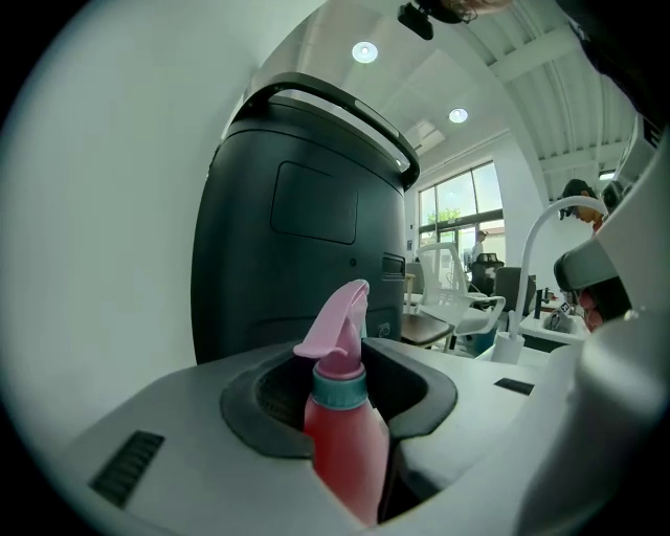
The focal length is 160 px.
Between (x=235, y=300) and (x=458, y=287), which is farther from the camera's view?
(x=458, y=287)

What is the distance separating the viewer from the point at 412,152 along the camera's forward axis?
0.340 meters

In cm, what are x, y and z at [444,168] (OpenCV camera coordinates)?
(394.6, -359.3, 454.6)

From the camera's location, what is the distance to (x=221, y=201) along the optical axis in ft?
0.643

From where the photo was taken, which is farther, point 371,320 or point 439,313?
point 439,313

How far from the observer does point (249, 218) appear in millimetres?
208

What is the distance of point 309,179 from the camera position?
0.251 meters

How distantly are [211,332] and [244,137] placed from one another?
12.75 inches

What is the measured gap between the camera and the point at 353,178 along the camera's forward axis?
30.3 centimetres

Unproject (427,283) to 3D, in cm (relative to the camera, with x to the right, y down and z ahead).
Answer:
(72.7, 13.2, 115.0)

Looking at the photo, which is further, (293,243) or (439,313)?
(439,313)

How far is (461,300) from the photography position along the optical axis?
0.800 m

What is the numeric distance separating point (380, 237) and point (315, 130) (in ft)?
0.863

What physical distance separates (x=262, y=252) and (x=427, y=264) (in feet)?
3.922

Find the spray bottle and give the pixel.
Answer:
[344, 441]

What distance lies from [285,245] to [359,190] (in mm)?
198

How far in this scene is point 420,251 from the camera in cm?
115.5

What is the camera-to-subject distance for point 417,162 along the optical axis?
0.361 metres
